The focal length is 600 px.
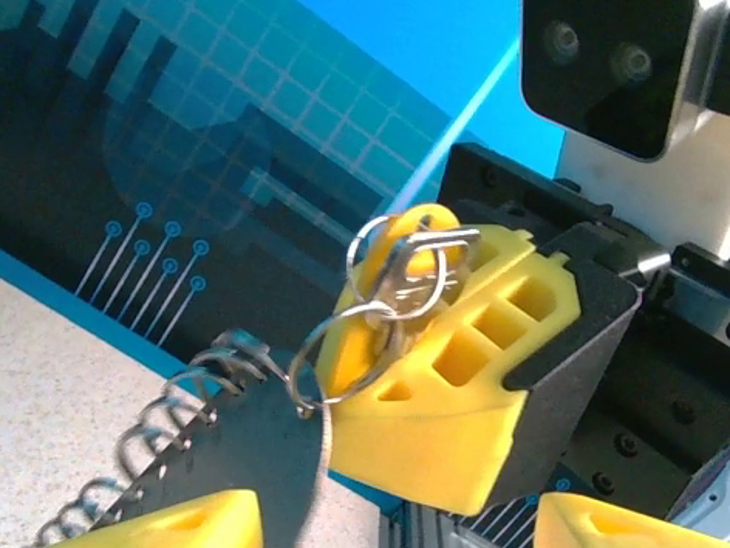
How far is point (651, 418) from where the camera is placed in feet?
0.484

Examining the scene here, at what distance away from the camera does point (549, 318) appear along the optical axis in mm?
122

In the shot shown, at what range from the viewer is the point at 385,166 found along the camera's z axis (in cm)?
65.7

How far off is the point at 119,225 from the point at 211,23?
24.1 cm

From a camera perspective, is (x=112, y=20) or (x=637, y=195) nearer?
(x=637, y=195)

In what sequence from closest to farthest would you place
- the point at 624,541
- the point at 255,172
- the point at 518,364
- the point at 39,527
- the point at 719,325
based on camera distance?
the point at 624,541 → the point at 518,364 → the point at 719,325 → the point at 39,527 → the point at 255,172

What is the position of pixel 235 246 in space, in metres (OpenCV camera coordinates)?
(-0.145, -0.030, 0.691)

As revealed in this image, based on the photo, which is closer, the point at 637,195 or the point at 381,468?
the point at 381,468

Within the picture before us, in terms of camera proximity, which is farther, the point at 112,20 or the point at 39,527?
the point at 112,20

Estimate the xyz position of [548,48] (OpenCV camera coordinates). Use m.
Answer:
(0.042, -0.051, 0.137)

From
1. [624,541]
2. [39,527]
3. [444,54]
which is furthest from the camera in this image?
[444,54]

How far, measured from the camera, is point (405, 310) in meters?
0.123

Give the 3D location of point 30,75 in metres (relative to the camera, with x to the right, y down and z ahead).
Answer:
(-0.352, -0.209, 0.653)

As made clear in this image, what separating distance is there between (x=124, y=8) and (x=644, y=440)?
65.3 cm

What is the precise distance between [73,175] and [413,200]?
1.236 feet

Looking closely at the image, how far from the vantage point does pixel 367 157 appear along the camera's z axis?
655mm

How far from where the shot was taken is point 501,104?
632 mm

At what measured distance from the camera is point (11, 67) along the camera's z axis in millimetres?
652

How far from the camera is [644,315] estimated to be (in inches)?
5.83

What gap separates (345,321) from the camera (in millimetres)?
121

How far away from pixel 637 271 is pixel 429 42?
0.541 metres

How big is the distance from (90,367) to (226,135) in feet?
0.913

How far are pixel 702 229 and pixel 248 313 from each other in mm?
610
